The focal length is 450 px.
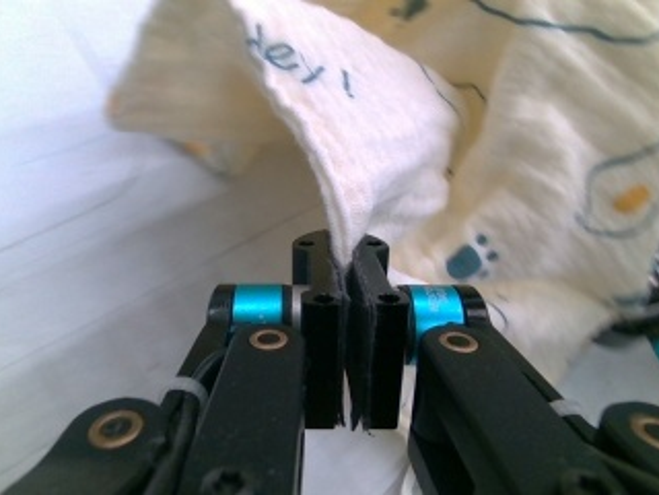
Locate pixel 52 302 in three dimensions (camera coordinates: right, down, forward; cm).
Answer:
(-8.3, 1.6, 12.7)

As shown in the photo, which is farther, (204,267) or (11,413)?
(204,267)

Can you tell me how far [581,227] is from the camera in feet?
0.435

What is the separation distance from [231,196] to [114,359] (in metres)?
0.073

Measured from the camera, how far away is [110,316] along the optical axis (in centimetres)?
13.3

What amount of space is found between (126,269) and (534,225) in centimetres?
12.4

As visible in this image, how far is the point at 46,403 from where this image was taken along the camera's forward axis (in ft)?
0.382

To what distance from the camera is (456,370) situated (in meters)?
0.065

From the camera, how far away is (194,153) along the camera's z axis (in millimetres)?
170

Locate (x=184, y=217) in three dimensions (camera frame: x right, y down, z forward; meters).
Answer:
(-0.052, -0.011, 0.158)

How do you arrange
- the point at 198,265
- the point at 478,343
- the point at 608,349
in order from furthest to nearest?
1. the point at 608,349
2. the point at 198,265
3. the point at 478,343

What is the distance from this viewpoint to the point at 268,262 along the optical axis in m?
0.167

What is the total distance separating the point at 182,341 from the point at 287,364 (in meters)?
0.088

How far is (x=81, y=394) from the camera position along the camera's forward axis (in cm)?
12.1

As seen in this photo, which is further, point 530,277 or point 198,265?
point 198,265

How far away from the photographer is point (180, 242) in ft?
0.503

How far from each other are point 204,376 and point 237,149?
11.8 cm

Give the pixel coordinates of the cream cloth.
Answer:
(495, 135)
